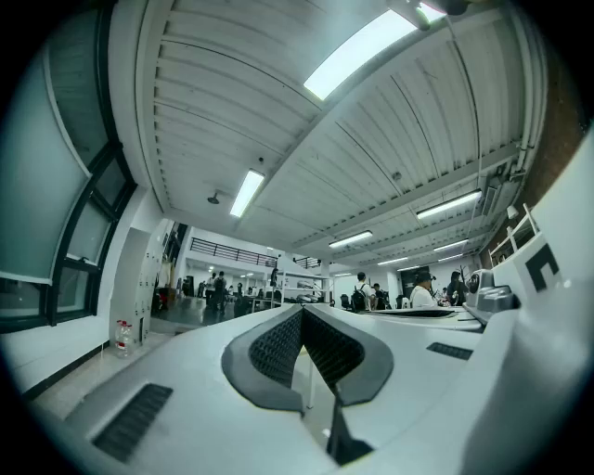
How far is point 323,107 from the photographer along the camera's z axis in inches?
39.76

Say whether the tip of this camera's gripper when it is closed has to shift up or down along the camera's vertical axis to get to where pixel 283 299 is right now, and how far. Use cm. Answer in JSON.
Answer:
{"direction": "down", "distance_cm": 141.7}

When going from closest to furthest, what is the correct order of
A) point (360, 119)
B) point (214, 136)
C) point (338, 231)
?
point (360, 119) → point (214, 136) → point (338, 231)

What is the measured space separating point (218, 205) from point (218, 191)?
0.47 metres

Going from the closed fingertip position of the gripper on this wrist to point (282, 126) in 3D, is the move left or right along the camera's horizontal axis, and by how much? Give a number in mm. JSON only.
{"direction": "left", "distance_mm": 183}

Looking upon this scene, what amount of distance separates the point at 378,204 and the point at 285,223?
194.3 cm

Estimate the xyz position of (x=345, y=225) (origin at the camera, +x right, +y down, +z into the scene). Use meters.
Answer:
(0.987, -0.245, 2.923)

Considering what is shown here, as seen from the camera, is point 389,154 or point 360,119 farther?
point 389,154

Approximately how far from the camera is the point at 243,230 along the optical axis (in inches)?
138.94

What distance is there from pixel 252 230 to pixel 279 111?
9.539 feet

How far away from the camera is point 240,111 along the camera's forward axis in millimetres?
1045

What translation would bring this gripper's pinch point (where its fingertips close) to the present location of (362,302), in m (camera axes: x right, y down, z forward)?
(1.313, 1.333, 2.553)

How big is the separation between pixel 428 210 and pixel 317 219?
2.07m

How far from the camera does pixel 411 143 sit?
1190 millimetres

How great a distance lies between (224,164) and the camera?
5.444 ft

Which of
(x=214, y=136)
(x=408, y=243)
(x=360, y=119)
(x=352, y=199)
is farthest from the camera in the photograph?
(x=408, y=243)

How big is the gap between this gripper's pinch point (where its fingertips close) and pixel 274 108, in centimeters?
160.0

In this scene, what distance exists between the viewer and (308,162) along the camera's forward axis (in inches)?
65.29

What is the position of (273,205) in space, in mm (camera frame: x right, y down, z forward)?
(-490, -594, 2553)

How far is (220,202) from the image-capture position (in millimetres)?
2472

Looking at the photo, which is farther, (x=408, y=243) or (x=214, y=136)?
(x=408, y=243)

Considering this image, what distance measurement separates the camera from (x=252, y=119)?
113.2cm

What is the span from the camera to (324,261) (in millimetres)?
4860

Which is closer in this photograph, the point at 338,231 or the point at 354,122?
the point at 354,122

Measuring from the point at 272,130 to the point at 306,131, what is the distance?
367 millimetres

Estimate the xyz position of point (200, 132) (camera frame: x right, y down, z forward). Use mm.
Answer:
(-1139, -1206, 1180)

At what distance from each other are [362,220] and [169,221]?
15.661ft
